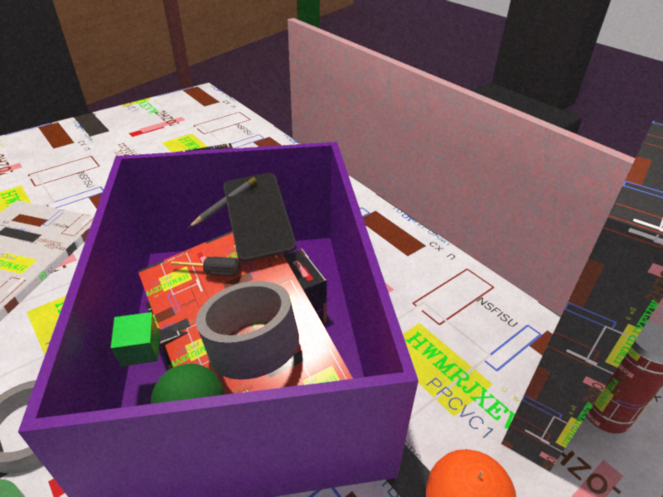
Measured from the camera, the spot at 541,464 is 0.51m away.
The distance from the camera to the can near 631,383 is 0.49m.
The z-distance from the camera to the block near 135,340 is 0.49m.
The box near 598,314 sits 0.38m from the camera.
The box near 598,314 and the can near 631,383 sit about 0.17m from each other.
